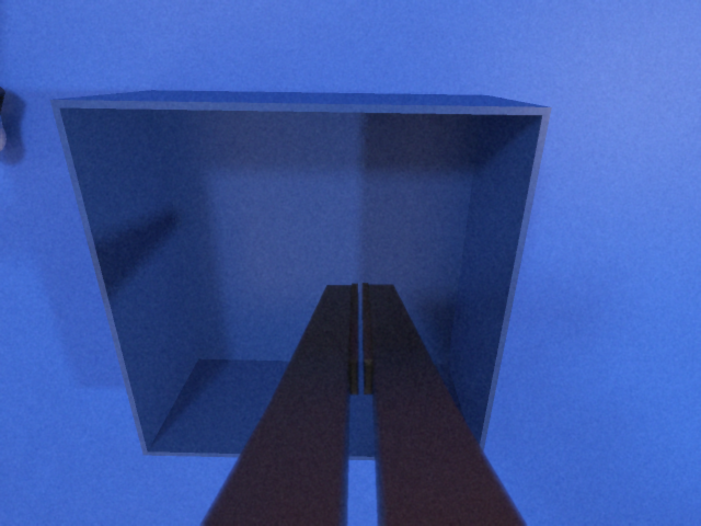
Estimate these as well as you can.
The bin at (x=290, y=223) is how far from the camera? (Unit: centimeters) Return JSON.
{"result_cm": 22.5}
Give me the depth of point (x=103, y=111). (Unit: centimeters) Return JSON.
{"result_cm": 16.0}
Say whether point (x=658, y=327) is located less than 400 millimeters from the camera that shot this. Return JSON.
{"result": true}
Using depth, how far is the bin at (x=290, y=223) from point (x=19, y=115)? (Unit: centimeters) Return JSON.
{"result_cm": 14.1}
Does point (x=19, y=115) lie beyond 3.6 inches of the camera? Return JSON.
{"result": true}
